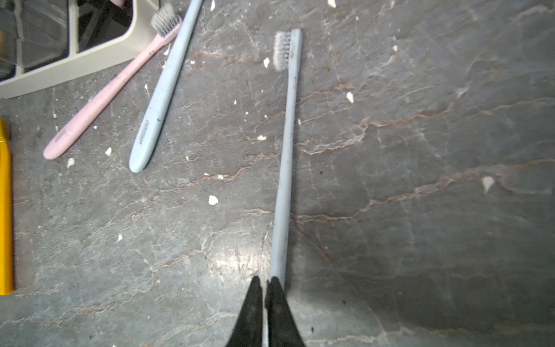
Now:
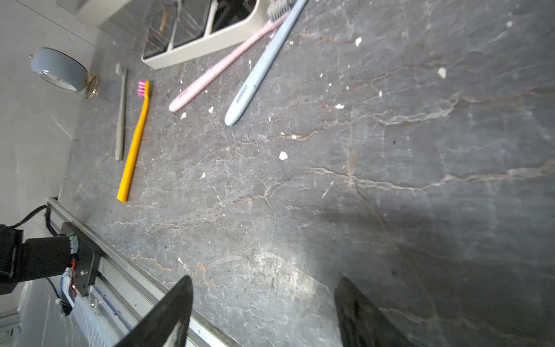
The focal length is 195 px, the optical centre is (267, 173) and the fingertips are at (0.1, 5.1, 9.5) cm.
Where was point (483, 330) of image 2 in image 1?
[418, 332]
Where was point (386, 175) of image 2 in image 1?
[320, 208]
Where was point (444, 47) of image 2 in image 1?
[347, 70]
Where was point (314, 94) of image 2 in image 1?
[231, 125]
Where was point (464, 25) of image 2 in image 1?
[360, 47]
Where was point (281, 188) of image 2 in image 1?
[219, 238]
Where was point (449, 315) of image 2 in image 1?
[393, 327]
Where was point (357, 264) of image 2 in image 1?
[311, 302]
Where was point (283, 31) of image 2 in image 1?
[179, 48]
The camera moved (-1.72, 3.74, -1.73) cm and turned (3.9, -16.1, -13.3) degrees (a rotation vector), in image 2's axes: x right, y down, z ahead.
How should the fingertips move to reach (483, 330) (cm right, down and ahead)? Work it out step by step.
Same point in image 1: (418, 332)
Lens distortion: small
With the camera's turn undone = (418, 332) rotated by (-3.9, 16.1, 13.3) degrees = (485, 463)
Disparity in y = 463 − 330 = 133 px
Pixels from centre = 463 − 173 = 290 px
Depth = (focal length × move down − pixels from centre × move ahead) ÷ disparity = (195 × 3.74 − 290 × (-1.73)) ÷ 133 = (729.3 − (-501.7)) ÷ 133 = 1231 ÷ 133 = 9.3 cm
Right of the camera ≈ 10.4 cm
Down from the camera ≈ 6.9 cm
Offset = (right, down, depth) − fingertips = (10.4, 6.9, 9.3) − (0.1, 5.1, 9.5) = (10.3, 1.8, -0.2) cm
Is that point where the fingertips would close? no
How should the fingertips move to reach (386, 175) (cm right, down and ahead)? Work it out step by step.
Same point in image 1: (320, 208)
Lens distortion: small
With the camera's turn undone = (320, 208) rotated by (-3.9, 16.1, 13.3) degrees = (374, 247)
Disparity in y = 247 − 175 = 72 px
Pixels from centre = 247 − 173 = 74 px
Depth = (focal length × move down − pixels from centre × move ahead) ÷ disparity = (195 × 3.74 − 74 × (-1.73)) ÷ 72 = (729.3 − (-128.02)) ÷ 72 = 857.32 ÷ 72 = 11.9 cm
Right of the camera = (x − centre x) × depth ÷ focal length = (386 − 267) × 11.9 ÷ 195 = 7.3 cm
Down from the camera = (y − centre y) × depth ÷ focal length = (175 − 173) × 11.9 ÷ 195 = 0.1 cm
Offset = (right, down, depth) − fingertips = (7.3, 0.1, 11.9) − (0.1, 5.1, 9.5) = (7.2, -5.0, 2.4) cm
Is that point where the fingertips would close? no
